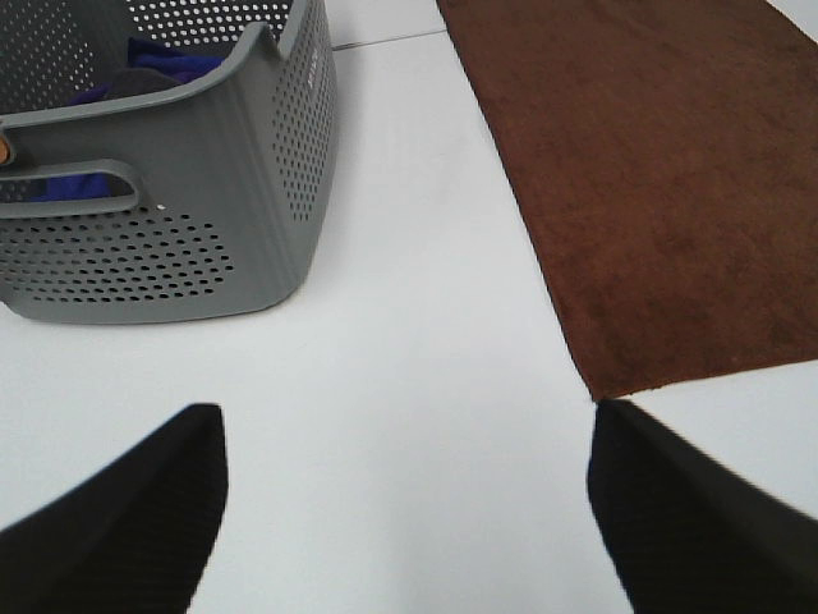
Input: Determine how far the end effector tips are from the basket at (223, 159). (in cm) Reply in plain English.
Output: About 27 cm from the basket.
